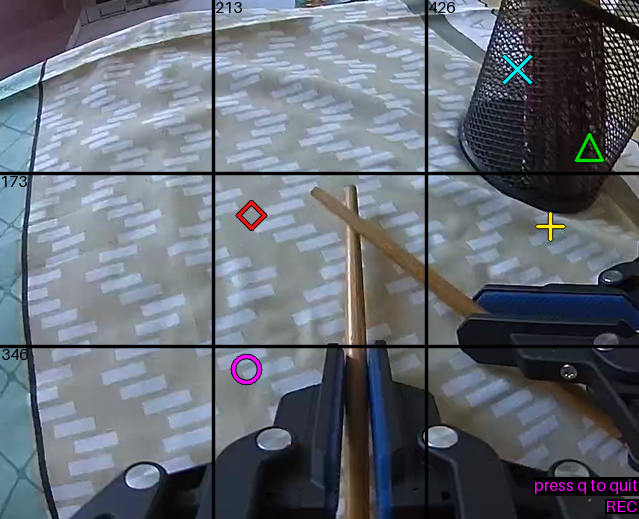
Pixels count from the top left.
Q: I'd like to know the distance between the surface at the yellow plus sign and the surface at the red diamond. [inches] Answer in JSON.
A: {"result_in": 5.0}
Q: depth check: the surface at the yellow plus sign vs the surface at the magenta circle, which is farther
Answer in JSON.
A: {"result": "surface at the yellow plus sign"}
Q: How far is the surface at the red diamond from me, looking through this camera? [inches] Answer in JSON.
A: {"result_in": 6.5}
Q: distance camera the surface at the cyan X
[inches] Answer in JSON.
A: {"result_in": 5.7}
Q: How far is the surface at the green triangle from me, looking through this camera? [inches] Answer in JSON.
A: {"result_in": 5.8}
